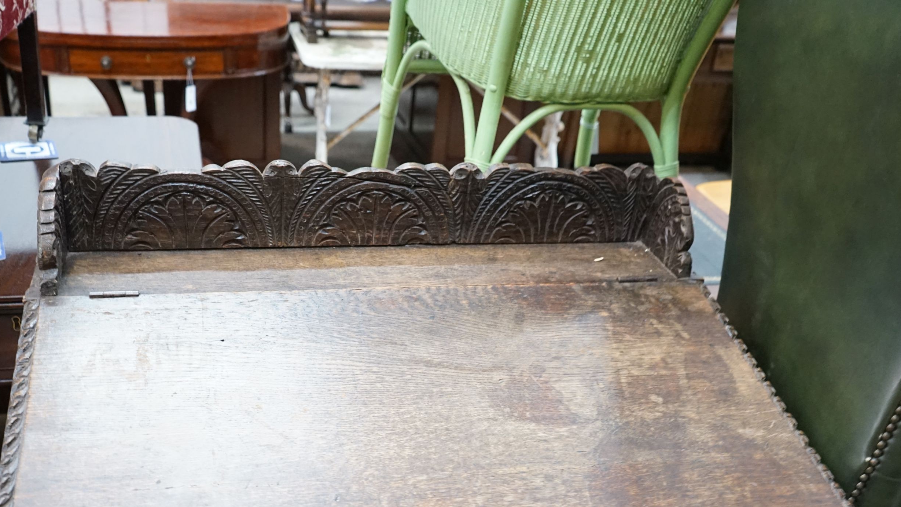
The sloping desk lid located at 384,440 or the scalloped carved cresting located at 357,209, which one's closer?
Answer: I'd say the sloping desk lid.
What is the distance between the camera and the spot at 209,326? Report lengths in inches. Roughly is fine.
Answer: It's 51 inches away.
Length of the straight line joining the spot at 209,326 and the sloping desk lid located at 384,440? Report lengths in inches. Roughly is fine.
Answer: It's about 9 inches.
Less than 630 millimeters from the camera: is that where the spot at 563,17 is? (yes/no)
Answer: No
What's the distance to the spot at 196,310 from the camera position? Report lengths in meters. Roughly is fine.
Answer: Somewhere near 1.32 meters.
